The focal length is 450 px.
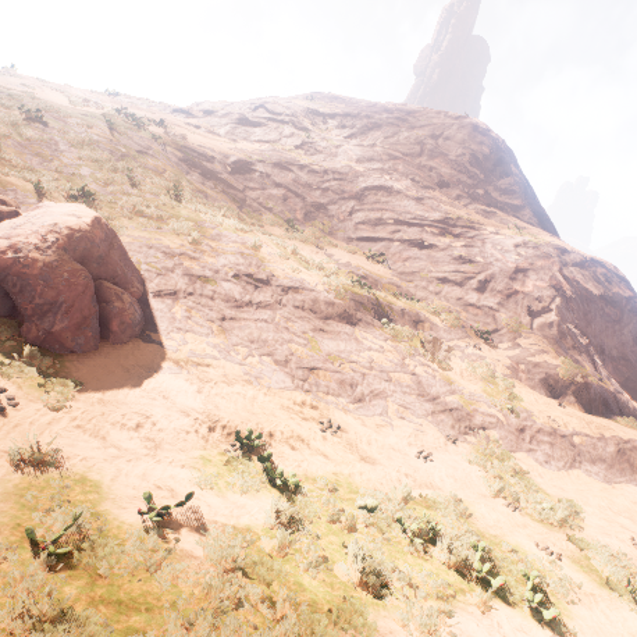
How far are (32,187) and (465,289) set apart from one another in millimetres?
18245

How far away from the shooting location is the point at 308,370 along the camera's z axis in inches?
506

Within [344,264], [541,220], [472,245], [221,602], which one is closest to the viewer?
[221,602]

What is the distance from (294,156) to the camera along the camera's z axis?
30999 millimetres

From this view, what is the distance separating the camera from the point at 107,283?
1094cm

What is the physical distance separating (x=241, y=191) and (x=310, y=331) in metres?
13.6

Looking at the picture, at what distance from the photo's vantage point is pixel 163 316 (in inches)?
474

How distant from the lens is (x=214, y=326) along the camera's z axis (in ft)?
41.3

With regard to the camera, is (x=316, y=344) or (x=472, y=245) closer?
(x=316, y=344)

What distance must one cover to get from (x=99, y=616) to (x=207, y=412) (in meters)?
5.62

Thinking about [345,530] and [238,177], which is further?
[238,177]

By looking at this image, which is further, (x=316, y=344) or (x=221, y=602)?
(x=316, y=344)

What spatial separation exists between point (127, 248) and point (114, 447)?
7665 mm

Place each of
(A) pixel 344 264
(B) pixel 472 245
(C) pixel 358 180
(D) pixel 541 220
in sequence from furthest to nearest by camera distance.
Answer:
(D) pixel 541 220 > (C) pixel 358 180 > (B) pixel 472 245 > (A) pixel 344 264

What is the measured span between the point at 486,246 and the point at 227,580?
24624mm

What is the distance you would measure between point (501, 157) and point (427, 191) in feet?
46.6

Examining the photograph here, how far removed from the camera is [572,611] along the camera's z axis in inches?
277

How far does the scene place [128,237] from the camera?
14.2 metres

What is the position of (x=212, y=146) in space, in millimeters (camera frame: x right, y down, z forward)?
(-6302, -10168, 27487)

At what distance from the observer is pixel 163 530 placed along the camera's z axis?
19.7 feet

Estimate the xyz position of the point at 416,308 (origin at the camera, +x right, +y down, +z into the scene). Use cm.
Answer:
(424, -41, 1911)

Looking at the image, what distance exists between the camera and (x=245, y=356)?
12.2 metres

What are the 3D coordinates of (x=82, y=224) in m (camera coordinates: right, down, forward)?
(-5.58, -2.20, 10.89)
